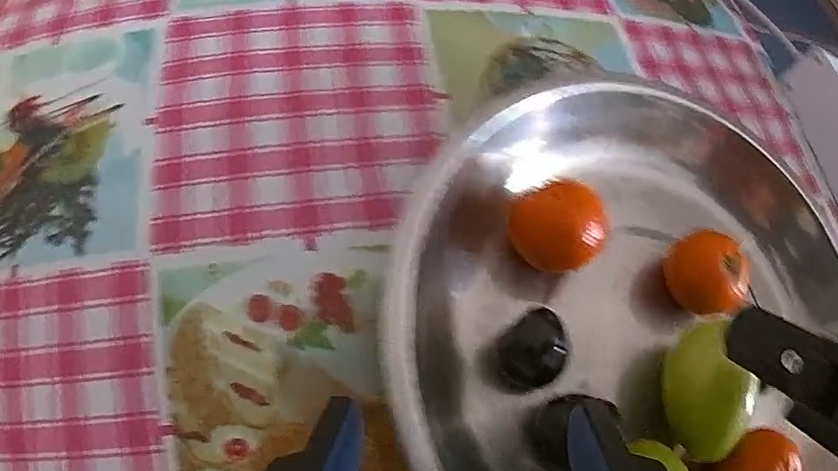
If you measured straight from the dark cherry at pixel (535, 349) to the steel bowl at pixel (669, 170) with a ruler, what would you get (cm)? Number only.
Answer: 12.5
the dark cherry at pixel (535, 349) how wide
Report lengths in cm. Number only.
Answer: 2.7
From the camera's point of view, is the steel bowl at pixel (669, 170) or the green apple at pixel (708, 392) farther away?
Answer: steel bowl
